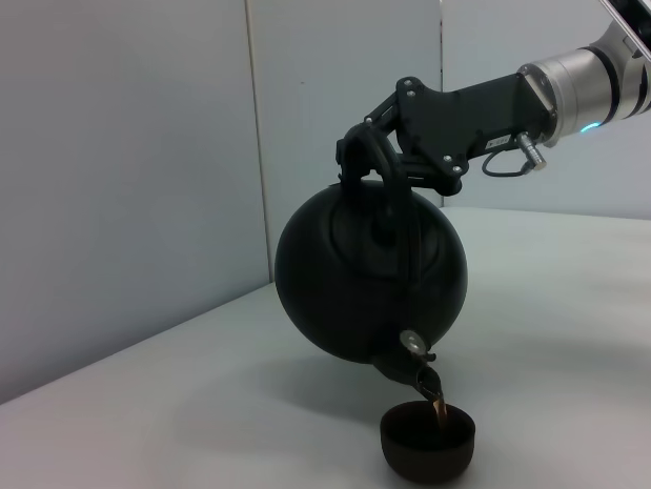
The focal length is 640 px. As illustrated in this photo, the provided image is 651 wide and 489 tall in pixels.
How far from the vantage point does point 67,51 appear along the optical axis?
0.483m

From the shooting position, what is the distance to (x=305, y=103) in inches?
27.83

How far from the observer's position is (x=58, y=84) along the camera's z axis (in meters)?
0.480

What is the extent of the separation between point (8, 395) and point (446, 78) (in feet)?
2.362

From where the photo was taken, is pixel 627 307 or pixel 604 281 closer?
pixel 627 307

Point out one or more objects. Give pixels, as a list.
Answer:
- small dark teacup (428,445)

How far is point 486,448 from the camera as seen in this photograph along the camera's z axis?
1.229 ft

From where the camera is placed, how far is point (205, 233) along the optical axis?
0.615m

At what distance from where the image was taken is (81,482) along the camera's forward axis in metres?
0.369

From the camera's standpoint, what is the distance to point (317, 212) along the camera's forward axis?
15.17 inches

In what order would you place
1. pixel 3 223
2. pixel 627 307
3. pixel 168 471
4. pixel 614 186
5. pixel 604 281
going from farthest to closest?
pixel 614 186 → pixel 604 281 → pixel 627 307 → pixel 3 223 → pixel 168 471

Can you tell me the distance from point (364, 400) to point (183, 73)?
0.328m

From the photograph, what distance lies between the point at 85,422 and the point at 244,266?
0.261 m

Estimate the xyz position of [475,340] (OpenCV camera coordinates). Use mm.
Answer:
(121, 77, 518)

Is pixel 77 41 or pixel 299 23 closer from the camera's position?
pixel 77 41

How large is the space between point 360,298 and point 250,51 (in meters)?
0.356

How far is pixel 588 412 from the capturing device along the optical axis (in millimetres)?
404

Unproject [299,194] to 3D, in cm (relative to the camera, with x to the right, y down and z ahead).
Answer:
(-3.0, -5.7, 71.8)
